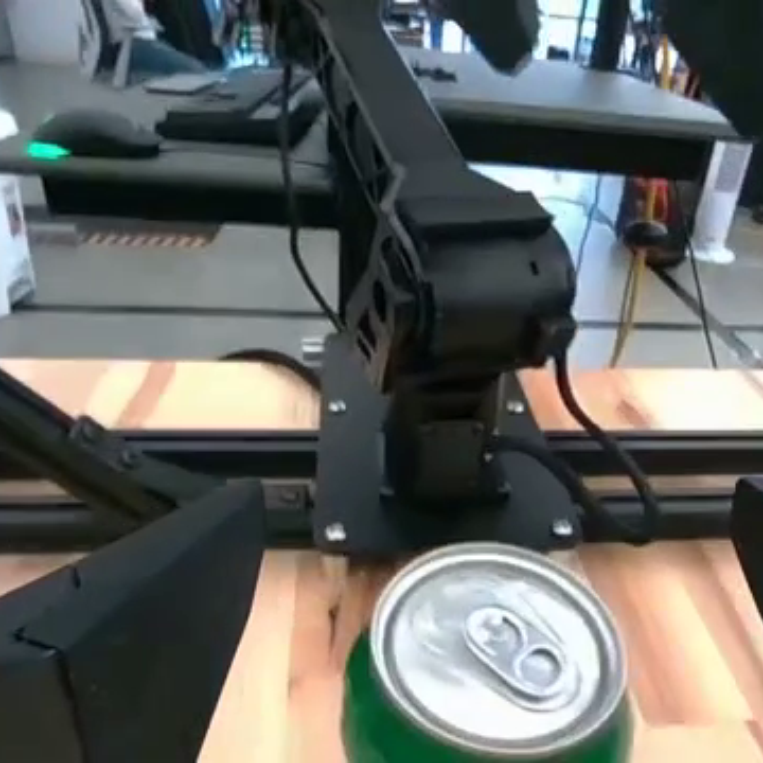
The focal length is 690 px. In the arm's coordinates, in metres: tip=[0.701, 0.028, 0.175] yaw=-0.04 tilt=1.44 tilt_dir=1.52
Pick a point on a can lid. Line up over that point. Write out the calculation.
Can lid: pixel (497, 645)
Spot straight below the gripper: (475, 709)
Error right in the image ≈ 0.005 m
Error up in the image ≈ 0.015 m
Image right, in the arm's axes = (cos(yaw), sin(yaw)) = (cos(-0.04), sin(-0.04)) = (0.999, -0.040)
Image up, in the arm's axes = (-sin(yaw), cos(yaw)) = (0.040, 0.999)
Move = error right * image right + error up * image up = 0.005 * (0.999, -0.040) + 0.015 * (0.040, 0.999) = (0.006, 0.015) m
New position = tip + move = (0.701, 0.028) + (0.006, 0.015) = (0.707, 0.043) m
Distance to move = sqrt(0.006^2 + 0.015^2) = 0.016 m
Lined up already (within 0.02 m)? 0.016 < 0.02, so yes
